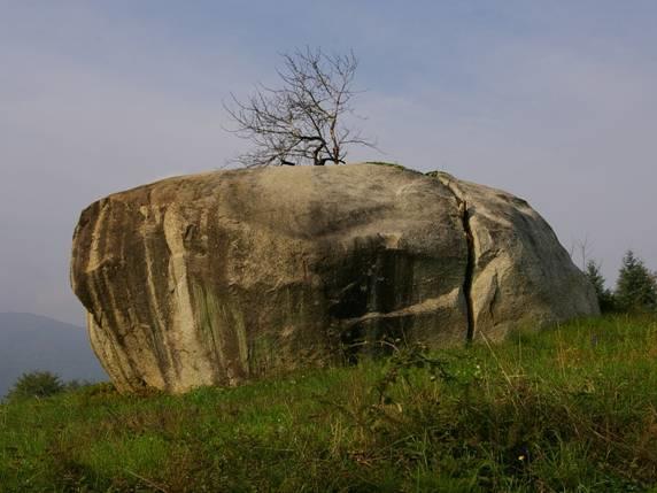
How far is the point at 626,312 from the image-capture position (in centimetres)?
1454

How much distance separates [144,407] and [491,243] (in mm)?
6491

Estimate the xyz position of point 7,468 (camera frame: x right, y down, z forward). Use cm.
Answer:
(-269, 186, 590)

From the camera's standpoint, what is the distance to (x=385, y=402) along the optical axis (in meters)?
5.91

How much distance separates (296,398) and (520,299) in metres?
5.35

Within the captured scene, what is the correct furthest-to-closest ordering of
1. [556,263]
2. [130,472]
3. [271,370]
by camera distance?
1. [556,263]
2. [271,370]
3. [130,472]

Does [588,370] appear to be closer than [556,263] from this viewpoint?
Yes

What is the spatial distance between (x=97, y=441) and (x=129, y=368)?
6.63 meters

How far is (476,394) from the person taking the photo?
19.9 feet

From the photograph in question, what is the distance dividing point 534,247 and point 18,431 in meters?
9.27

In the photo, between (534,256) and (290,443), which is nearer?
(290,443)

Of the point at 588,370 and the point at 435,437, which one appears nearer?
the point at 435,437

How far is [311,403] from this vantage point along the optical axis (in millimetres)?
7808

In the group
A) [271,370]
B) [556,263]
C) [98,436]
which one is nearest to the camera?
[98,436]

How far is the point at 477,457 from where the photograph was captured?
17.6 feet

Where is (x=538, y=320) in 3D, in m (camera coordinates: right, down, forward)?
(3.70, 1.30, 12.45)

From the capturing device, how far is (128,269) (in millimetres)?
12668

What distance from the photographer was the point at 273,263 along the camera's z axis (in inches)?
456

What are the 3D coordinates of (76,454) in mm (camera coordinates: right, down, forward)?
(-2079, 1714, 5802)

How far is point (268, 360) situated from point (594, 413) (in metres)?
6.51

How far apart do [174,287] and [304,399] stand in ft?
14.9

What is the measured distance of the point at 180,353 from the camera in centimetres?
1218

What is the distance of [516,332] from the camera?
1221 cm
